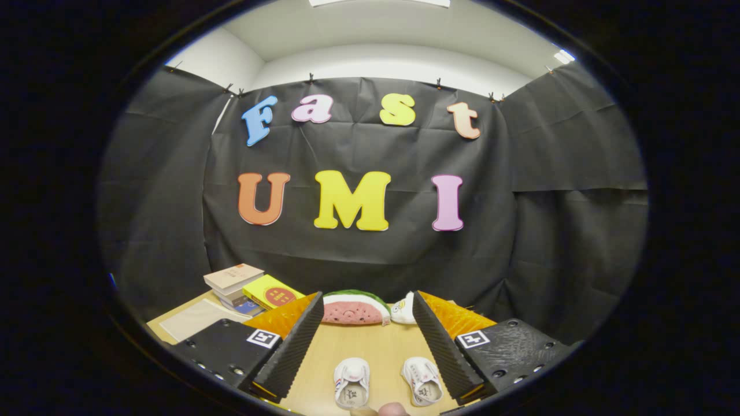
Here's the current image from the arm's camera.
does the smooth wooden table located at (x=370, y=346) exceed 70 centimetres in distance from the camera no
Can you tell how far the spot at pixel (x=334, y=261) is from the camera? 84.9 centimetres
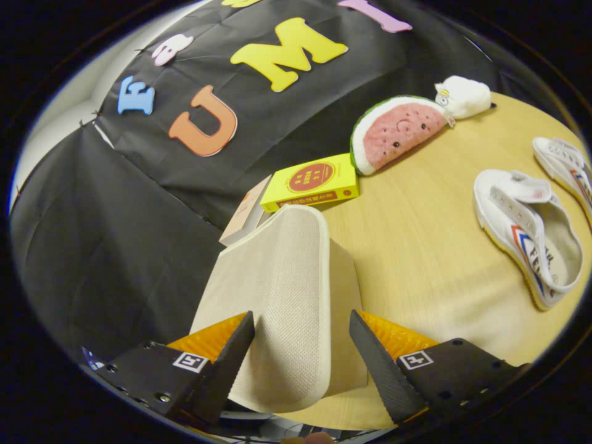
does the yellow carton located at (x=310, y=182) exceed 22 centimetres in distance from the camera yes
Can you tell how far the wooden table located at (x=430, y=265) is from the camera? 22.4 centimetres
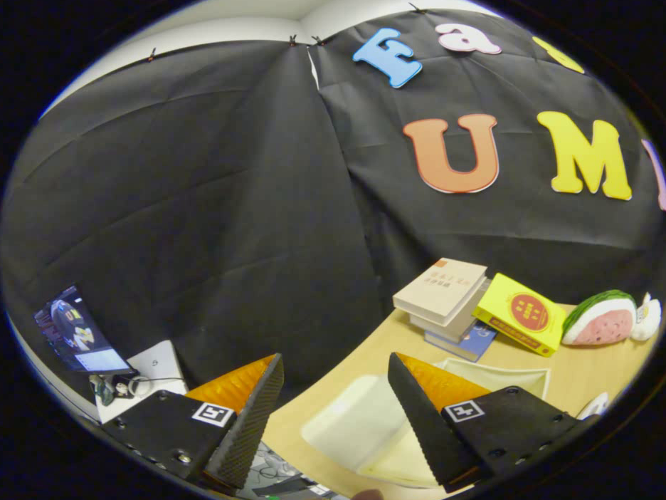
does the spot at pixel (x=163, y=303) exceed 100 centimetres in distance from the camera no
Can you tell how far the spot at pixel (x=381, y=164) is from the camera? 81.7 centimetres
